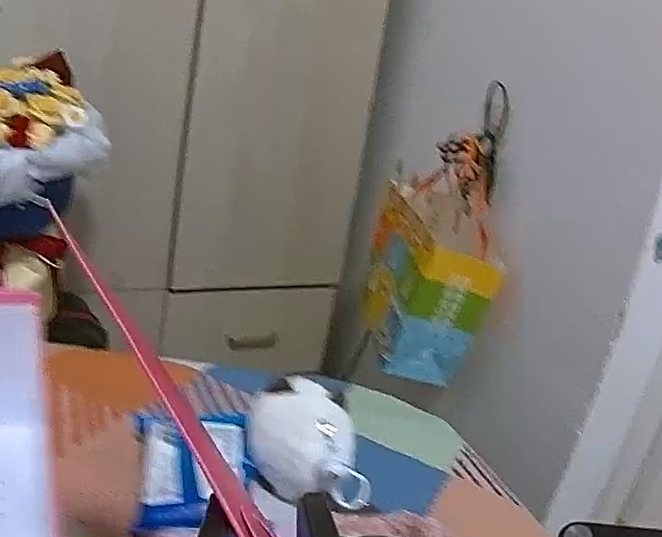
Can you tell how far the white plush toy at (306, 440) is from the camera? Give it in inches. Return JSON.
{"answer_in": 17.6}
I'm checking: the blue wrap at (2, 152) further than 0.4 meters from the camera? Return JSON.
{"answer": true}
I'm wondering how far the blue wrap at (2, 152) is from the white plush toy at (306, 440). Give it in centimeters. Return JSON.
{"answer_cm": 51.7}
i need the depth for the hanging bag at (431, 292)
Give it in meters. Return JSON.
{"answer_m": 0.923}
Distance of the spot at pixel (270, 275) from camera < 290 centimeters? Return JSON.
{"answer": true}
